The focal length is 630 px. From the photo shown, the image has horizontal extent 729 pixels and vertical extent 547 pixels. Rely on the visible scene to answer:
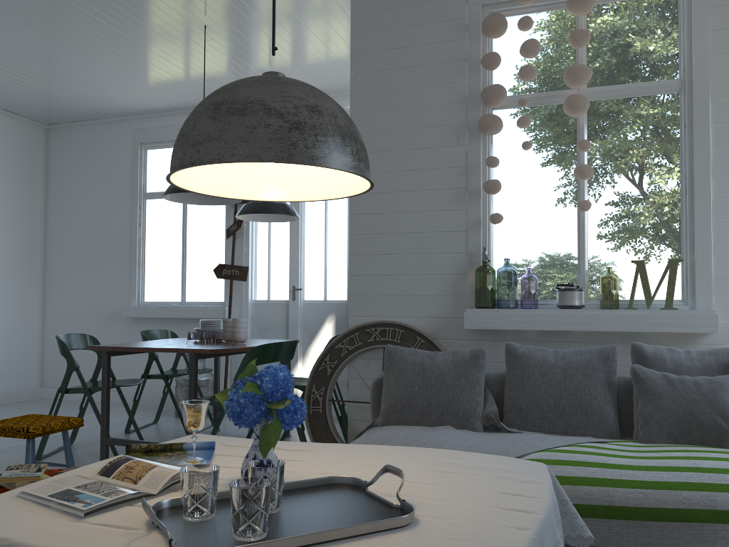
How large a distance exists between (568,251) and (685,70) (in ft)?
4.31

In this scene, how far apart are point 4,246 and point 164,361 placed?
2492mm

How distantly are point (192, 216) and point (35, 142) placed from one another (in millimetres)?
2513

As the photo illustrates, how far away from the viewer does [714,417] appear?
3108mm

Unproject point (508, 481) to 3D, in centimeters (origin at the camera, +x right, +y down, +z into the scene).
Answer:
(43, 59, 189)

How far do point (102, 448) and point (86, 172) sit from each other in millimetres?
4813

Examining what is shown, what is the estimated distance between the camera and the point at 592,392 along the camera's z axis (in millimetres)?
3484

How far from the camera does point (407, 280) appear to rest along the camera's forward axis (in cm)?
443

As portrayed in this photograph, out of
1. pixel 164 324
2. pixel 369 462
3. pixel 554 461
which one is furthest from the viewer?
pixel 164 324

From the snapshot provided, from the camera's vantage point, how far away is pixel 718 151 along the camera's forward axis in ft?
12.6

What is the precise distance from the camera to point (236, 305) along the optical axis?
7.51 m

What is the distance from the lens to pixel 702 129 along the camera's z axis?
3.86 metres

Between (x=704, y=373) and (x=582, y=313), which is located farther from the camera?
(x=582, y=313)

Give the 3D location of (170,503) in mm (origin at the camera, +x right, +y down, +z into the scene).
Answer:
(-491, 552, 1597)

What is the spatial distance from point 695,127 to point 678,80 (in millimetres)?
342

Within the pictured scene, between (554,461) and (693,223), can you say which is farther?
(693,223)

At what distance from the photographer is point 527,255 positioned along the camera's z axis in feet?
13.9

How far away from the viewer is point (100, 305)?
8.17m

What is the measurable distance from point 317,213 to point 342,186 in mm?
5276

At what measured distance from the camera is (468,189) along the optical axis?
4307 millimetres

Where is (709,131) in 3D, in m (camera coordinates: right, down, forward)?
(2.10, -0.93, 3.84)

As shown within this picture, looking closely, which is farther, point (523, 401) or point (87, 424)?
point (87, 424)

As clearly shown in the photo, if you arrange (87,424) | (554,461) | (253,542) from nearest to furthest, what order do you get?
(253,542), (554,461), (87,424)
